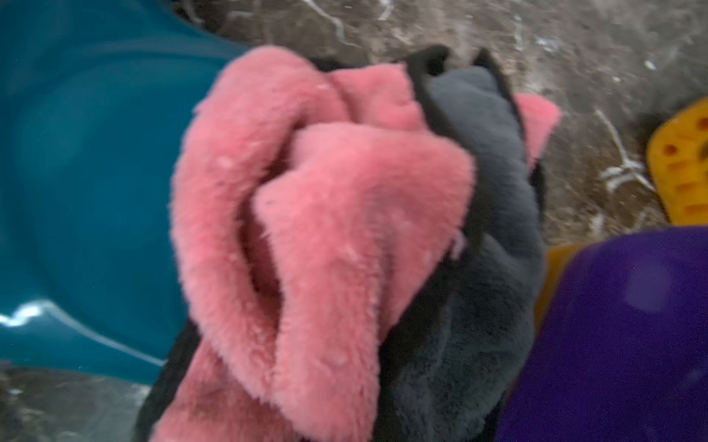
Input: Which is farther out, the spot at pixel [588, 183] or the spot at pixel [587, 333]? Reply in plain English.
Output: The spot at pixel [588, 183], by depth.
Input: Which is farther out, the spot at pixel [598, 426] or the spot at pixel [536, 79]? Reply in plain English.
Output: The spot at pixel [536, 79], by depth.
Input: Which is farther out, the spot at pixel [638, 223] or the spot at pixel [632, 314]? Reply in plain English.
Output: The spot at pixel [638, 223], by depth.
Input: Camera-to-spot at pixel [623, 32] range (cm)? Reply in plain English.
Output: Somewhere near 18.2 centimetres.
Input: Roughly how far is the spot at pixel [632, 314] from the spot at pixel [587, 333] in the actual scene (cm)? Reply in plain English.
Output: Straight line: 1.7 centimetres.
